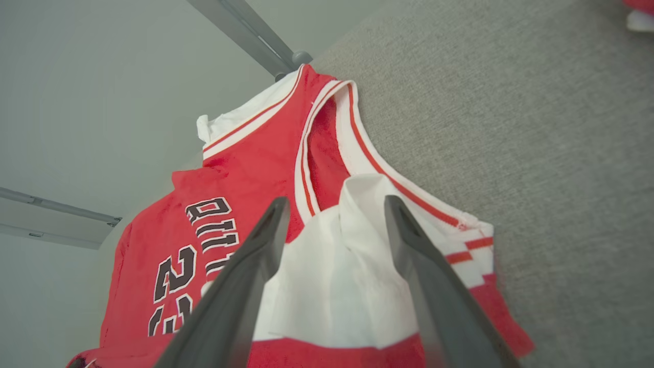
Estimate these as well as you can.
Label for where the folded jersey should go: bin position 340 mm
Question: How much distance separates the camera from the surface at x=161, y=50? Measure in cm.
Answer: 48.6 cm

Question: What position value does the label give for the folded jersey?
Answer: The label gives a position of 340 mm.

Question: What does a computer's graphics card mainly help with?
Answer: Rendering images and video

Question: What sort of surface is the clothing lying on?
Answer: A plain grey, fabric-like surface

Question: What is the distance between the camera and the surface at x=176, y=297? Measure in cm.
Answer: 22.5 cm

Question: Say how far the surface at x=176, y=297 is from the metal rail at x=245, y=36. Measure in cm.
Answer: 47.9 cm

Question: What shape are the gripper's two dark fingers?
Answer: Long and narrow, tapering at the tips

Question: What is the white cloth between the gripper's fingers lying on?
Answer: The white cloth is lying on the red jersey.

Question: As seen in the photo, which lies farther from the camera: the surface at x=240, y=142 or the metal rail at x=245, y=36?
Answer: The metal rail at x=245, y=36

